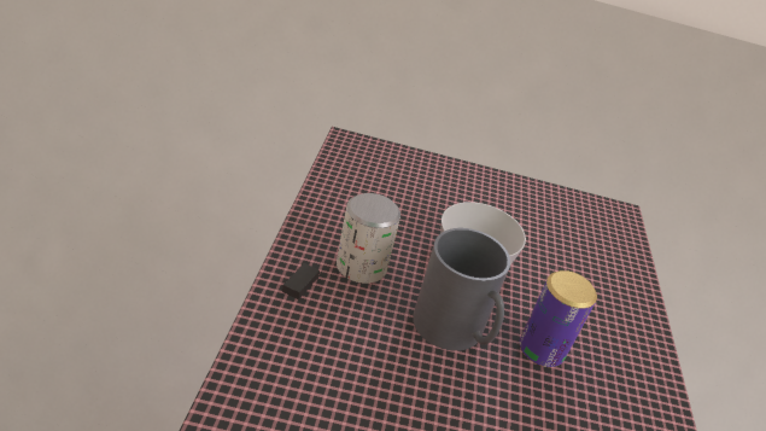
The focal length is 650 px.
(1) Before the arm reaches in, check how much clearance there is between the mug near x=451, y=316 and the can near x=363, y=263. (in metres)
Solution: 0.065
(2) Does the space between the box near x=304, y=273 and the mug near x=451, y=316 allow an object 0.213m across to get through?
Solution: No
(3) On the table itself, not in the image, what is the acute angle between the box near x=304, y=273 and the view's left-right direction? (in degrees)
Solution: 64
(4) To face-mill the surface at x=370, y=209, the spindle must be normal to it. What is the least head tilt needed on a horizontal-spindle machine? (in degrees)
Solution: 90
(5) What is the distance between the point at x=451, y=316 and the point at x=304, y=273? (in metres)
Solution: 0.215
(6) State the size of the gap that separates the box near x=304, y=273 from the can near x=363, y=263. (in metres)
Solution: 0.030
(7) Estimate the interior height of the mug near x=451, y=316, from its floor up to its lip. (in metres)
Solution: 0.124
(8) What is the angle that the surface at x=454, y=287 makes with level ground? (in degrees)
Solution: 90
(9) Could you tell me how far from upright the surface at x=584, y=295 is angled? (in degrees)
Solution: 90
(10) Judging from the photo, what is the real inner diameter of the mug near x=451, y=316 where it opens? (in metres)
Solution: 0.091
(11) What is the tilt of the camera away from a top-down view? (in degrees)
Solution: 53
